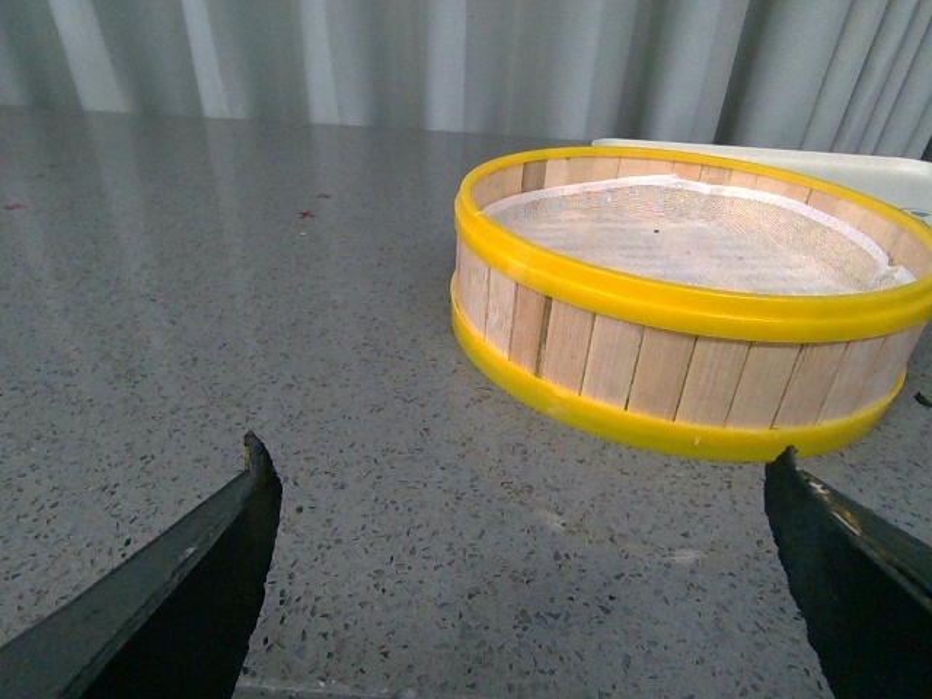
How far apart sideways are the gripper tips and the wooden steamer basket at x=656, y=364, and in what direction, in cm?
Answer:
5.9 cm right, more or less.
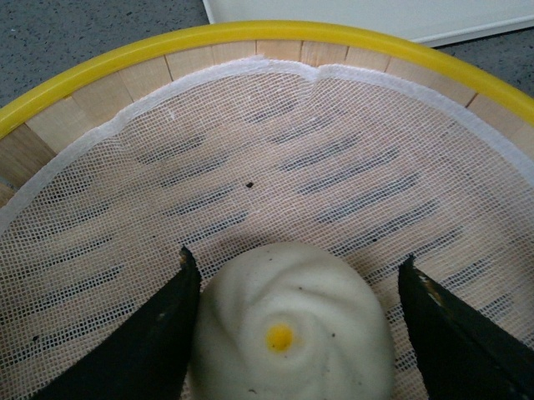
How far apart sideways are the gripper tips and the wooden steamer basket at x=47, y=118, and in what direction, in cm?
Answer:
8.2 cm left, more or less.
